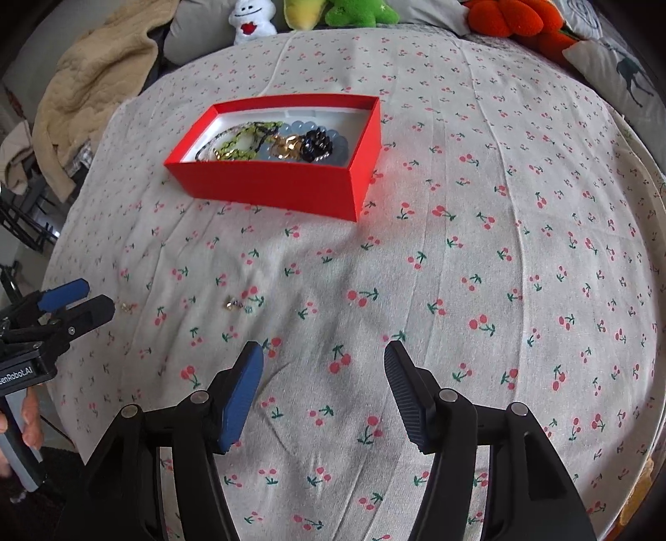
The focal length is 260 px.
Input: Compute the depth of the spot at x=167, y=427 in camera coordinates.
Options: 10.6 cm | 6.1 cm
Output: 6.1 cm
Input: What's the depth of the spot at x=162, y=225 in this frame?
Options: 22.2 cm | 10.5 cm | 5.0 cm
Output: 22.2 cm
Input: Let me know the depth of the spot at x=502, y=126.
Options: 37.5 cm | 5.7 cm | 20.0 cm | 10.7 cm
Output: 20.0 cm
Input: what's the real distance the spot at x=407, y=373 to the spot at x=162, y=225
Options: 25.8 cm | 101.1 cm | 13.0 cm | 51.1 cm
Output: 25.8 cm
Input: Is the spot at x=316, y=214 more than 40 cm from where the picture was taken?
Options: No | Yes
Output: No
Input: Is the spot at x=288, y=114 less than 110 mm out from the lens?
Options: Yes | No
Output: No
